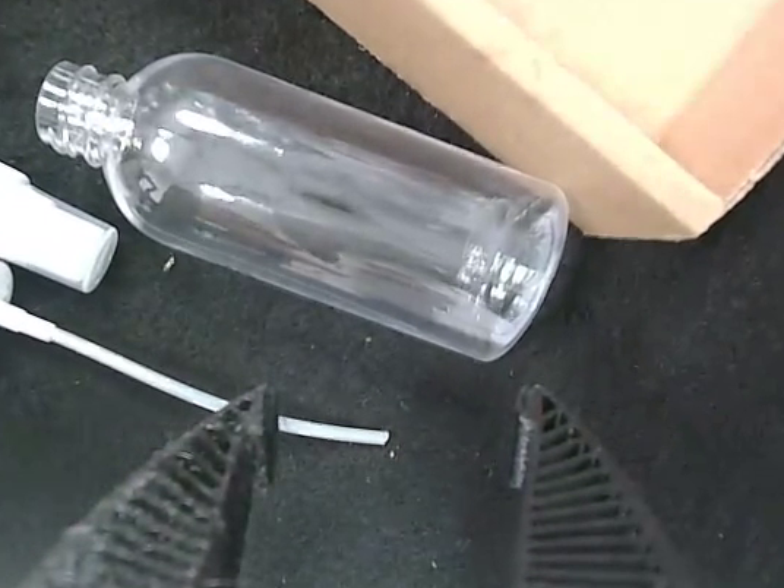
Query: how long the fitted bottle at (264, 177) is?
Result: The estimate for the length of the fitted bottle at (264, 177) is 4.4 inches.
